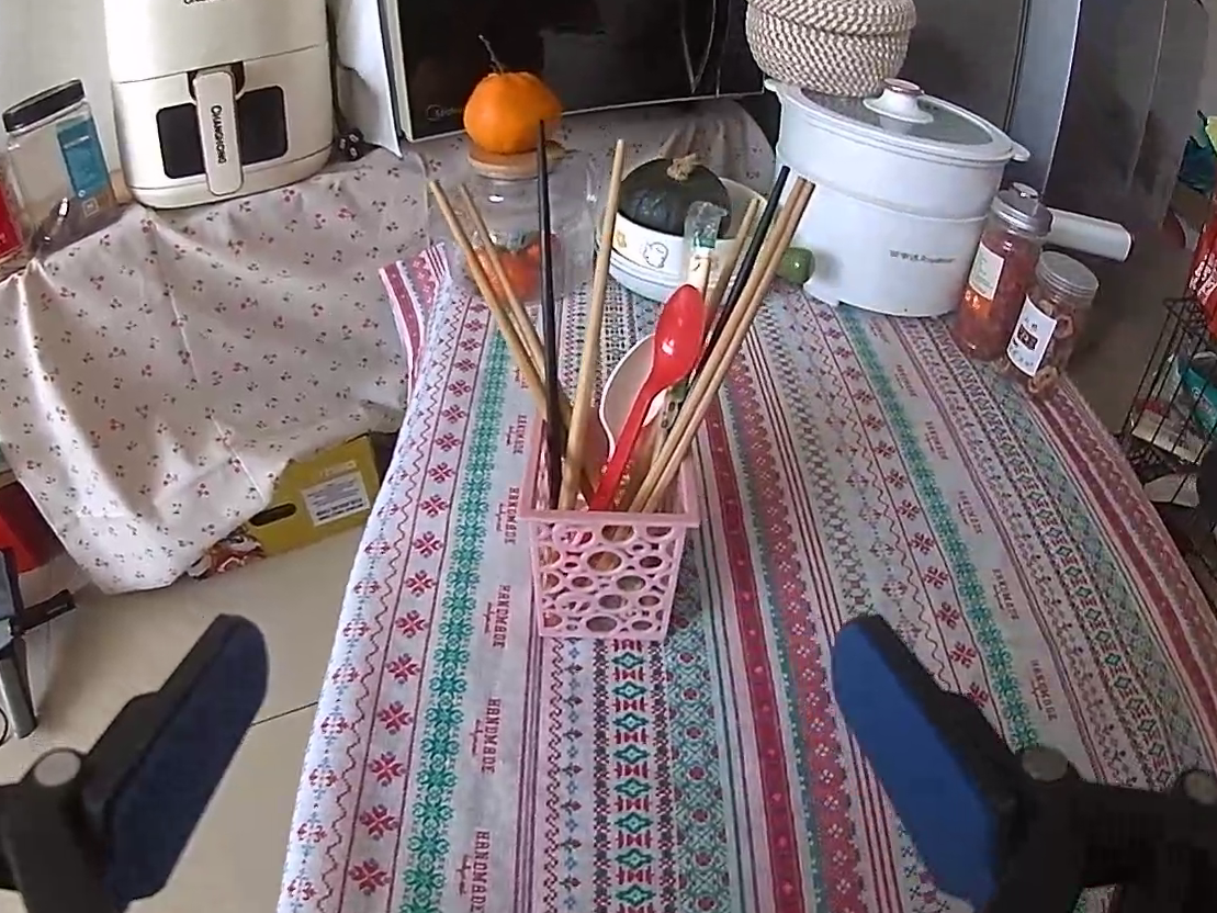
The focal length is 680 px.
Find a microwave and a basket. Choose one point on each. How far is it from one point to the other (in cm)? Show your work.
Microwave: pixel (566, 7), depth: about 57.6 cm
Basket: pixel (612, 577), depth: about 30.9 cm
Gap in the image plane: about 49.1 cm
Depth gap = 57.6 - 30.9 = 26.7 cm
Straight-line distance = sqrt(gap in the image plane^2 + depth gap^2) = sqrt(49.1^2 + 26.7^2) = 55.9 cm
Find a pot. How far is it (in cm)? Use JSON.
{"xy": [890, 215], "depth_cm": 48.7}
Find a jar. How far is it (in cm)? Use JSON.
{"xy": [517, 215], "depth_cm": 55.6}
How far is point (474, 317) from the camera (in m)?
0.57
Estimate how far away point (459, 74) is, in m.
0.57
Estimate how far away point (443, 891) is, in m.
0.24
